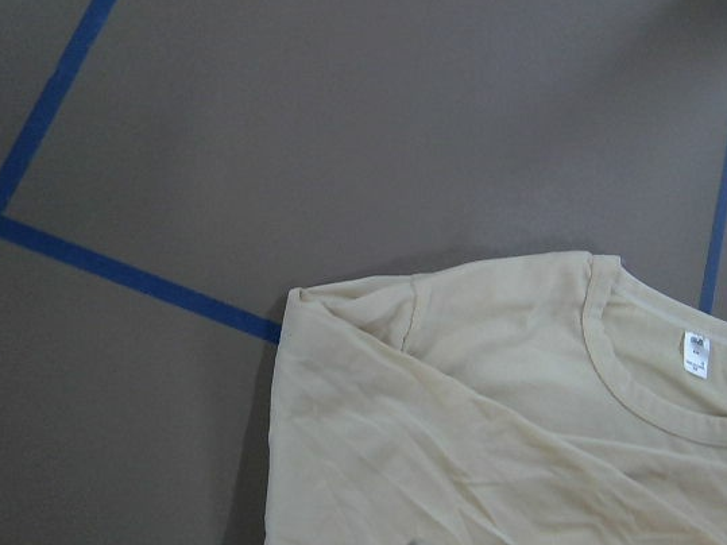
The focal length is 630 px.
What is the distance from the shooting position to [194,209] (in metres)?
0.318

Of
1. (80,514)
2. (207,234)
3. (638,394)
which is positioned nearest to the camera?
(80,514)

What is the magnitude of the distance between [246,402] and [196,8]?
0.210 metres

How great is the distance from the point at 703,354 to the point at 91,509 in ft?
1.179

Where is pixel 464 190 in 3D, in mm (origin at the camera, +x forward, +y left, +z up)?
(367, -59, 48)

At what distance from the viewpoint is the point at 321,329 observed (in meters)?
0.322

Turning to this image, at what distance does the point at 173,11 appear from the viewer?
0.336m

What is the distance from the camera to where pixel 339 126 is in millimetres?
351

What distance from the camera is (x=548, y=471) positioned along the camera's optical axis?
337 millimetres

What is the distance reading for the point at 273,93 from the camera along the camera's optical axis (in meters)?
0.344

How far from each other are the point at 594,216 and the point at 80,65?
0.302 meters

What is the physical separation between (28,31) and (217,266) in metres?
0.147

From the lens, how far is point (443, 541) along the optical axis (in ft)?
1.029

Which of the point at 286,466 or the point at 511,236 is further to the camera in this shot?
the point at 511,236

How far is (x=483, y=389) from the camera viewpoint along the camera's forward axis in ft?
1.103

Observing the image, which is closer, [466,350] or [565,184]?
[466,350]

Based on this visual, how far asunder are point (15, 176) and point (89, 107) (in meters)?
0.049

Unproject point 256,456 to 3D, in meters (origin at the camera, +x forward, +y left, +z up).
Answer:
(0.303, 0.052, -0.089)

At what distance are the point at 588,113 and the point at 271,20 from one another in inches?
8.13

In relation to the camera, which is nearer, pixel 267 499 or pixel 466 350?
pixel 267 499

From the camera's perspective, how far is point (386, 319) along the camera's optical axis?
0.332 metres

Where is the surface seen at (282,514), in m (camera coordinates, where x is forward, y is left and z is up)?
(0.295, 0.038, -0.115)

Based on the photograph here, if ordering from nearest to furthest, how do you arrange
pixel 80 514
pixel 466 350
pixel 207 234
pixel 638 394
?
pixel 80 514 → pixel 207 234 → pixel 466 350 → pixel 638 394
